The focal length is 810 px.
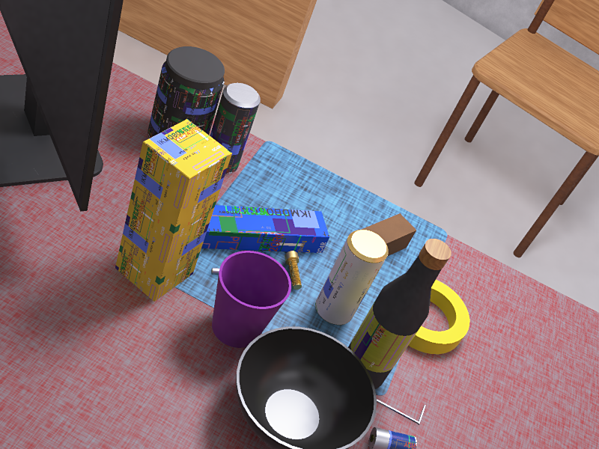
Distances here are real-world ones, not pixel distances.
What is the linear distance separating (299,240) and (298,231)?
1.3 cm

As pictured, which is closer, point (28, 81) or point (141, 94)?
point (28, 81)

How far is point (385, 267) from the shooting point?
115.6 cm

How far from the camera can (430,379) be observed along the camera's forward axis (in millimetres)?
1040

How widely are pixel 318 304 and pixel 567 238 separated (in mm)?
1804

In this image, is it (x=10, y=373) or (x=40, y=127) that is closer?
(x=10, y=373)

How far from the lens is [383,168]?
2.60 metres

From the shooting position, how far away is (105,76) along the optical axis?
0.80 metres

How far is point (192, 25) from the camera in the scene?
100.87 inches

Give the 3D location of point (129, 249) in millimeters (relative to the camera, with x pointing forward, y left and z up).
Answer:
(970, 204, -30)

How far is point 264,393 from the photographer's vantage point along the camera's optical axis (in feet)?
3.09

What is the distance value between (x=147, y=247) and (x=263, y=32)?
5.431 ft

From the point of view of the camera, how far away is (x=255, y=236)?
107.9 centimetres

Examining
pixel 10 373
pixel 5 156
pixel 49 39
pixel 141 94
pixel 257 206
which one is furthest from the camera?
pixel 141 94

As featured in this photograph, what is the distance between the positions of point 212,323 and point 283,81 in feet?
5.57

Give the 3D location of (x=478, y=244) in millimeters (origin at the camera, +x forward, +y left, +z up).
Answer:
(2482, -550, -61)

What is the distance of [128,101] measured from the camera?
1.24m
